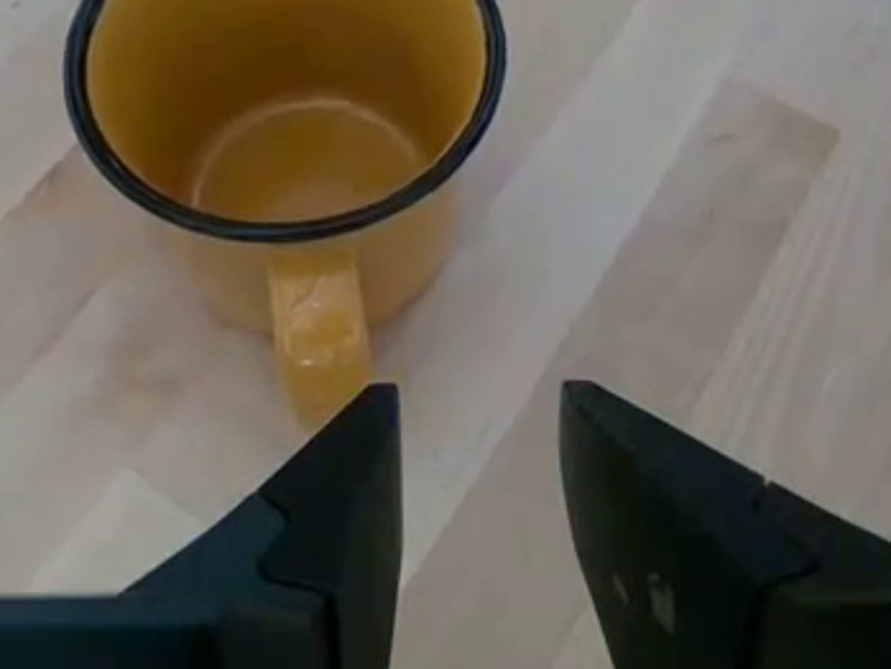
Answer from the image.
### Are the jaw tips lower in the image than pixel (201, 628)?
No.

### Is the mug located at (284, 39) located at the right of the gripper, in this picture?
No.

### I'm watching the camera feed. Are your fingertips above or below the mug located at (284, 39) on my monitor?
The fingertips appear below the mug located at (284, 39) in the image.

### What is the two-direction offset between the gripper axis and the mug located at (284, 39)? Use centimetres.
To line the gripper up with the mug located at (284, 39) in its own frame, it should move 4.9 centimetres to the left and 3.1 centimetres up.

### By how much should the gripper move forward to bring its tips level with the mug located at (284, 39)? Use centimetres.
Along where the gripper points, the separation between its tips and the mug located at (284, 39) is 18.9 centimetres.

